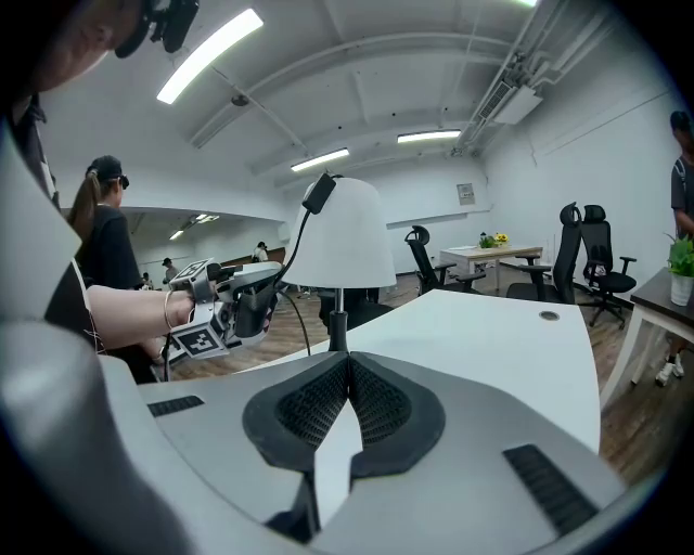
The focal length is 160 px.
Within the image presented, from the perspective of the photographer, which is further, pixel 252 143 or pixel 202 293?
pixel 252 143

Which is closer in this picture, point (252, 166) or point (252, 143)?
point (252, 143)

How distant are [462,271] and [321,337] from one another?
70.74 inches

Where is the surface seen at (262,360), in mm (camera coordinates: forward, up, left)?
(1582, -966, 943)

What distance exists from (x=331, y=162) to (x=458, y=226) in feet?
11.67

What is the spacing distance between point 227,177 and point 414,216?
450.6 cm

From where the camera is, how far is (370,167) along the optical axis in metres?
3.89

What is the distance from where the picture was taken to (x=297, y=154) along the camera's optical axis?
3060mm

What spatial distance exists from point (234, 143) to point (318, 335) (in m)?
3.85

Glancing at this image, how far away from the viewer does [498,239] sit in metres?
1.54

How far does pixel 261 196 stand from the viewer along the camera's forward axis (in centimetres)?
378.2

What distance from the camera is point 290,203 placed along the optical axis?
179.03 inches

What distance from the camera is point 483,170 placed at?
118.30 inches

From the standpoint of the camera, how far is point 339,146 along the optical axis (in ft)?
10.19

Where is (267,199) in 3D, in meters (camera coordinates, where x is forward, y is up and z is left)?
(3.949, 1.988, 2.169)

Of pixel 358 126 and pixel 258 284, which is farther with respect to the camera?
pixel 358 126

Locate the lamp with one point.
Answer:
(338, 237)

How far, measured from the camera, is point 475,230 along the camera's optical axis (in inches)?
135.59
